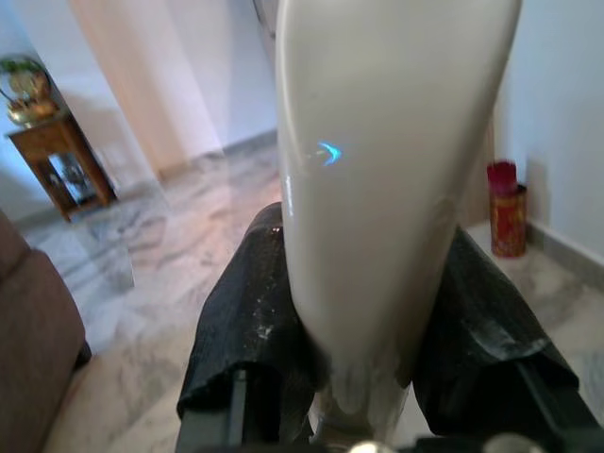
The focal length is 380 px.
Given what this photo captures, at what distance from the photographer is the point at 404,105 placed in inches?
2.31

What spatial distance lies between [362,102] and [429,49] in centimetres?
1.2

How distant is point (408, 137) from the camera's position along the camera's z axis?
0.06m

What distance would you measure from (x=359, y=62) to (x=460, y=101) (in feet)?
0.05

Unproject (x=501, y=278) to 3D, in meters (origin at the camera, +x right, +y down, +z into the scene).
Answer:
(0.035, 0.010, 0.066)

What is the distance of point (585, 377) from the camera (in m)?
0.84

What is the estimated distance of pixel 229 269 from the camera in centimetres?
6.6

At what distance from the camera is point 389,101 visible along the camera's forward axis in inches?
2.32

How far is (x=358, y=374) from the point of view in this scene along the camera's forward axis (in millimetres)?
62

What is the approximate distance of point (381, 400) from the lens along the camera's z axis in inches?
2.64

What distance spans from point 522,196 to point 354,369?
1.18 m

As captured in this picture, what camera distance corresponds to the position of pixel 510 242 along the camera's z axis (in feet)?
3.74

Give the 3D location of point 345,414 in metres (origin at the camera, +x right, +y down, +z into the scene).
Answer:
(0.008, 0.035, 0.069)

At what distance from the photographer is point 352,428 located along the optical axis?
0.07 m

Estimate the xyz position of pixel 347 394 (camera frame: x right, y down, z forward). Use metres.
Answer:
(0.008, 0.030, 0.065)
